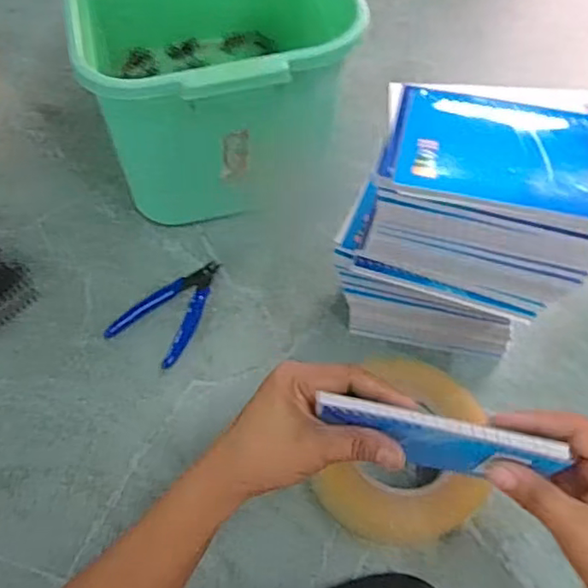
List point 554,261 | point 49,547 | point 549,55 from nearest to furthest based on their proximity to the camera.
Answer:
point 554,261, point 49,547, point 549,55

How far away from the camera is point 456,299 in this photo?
1.461ft

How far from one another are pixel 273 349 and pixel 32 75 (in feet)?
1.717

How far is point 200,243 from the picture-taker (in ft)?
1.933

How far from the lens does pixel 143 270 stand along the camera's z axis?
0.561m

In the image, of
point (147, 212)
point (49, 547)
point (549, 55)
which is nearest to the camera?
point (49, 547)

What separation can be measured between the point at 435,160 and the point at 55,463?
379 mm

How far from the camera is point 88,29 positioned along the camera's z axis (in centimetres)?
52.3

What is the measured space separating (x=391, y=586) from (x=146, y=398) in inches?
9.56

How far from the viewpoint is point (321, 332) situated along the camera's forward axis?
0.539 meters

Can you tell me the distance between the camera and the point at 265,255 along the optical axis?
1.925 feet

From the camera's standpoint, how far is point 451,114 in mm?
370

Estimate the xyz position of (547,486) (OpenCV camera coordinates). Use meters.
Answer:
(0.134, 0.104, 0.326)

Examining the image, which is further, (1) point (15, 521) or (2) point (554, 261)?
(1) point (15, 521)

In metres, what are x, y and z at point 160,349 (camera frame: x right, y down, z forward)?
(-0.125, 0.052, 0.521)

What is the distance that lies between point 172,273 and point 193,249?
0.119 feet

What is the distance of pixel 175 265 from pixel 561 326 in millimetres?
355

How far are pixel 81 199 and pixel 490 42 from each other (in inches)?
21.85

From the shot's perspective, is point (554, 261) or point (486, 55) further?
point (486, 55)

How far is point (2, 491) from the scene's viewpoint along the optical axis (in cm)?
45.4

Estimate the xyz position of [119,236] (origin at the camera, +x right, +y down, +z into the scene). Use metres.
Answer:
(-0.182, -0.059, 0.586)

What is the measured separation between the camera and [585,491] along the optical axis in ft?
1.087

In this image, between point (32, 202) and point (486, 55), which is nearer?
point (32, 202)
